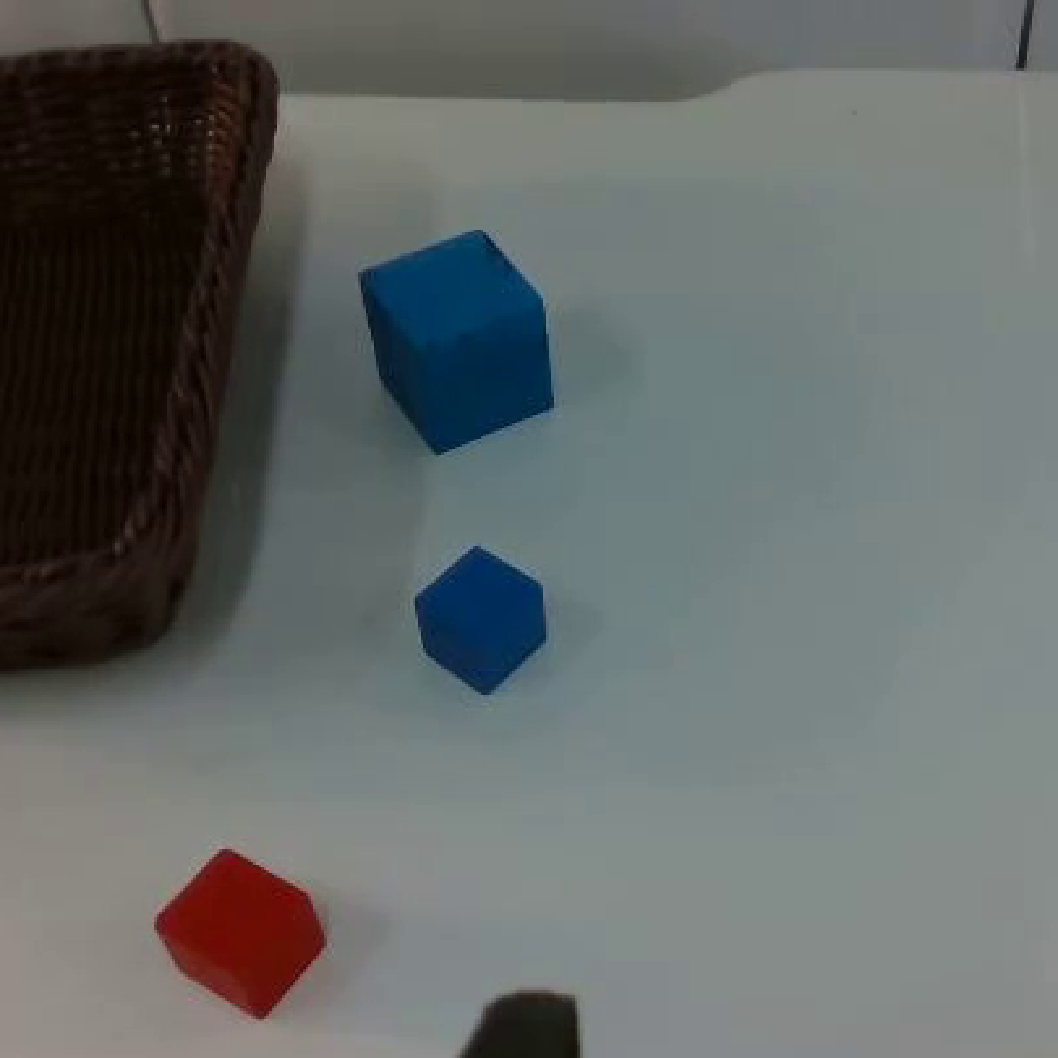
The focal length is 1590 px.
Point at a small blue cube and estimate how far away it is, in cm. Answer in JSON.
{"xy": [484, 620], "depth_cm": 48.2}
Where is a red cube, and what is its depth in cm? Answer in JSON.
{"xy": [239, 928], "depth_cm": 41.4}
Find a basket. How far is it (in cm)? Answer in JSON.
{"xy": [22, 340], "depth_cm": 60.6}
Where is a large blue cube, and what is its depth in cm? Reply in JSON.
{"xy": [455, 340], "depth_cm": 53.5}
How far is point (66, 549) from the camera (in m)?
0.534
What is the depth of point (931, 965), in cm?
43.1
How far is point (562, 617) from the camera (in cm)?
51.7
